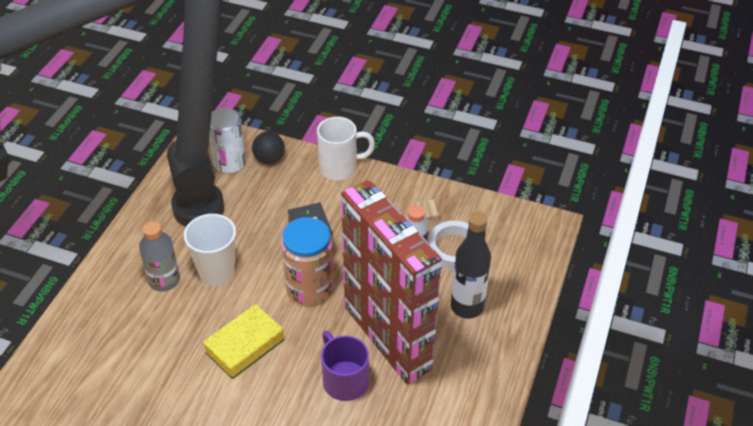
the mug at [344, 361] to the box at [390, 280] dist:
23cm
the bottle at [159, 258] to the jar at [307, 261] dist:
26cm
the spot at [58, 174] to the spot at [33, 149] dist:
15cm
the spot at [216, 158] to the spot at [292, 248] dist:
38cm
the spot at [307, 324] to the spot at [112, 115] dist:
178cm
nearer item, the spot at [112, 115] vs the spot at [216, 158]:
the spot at [216, 158]
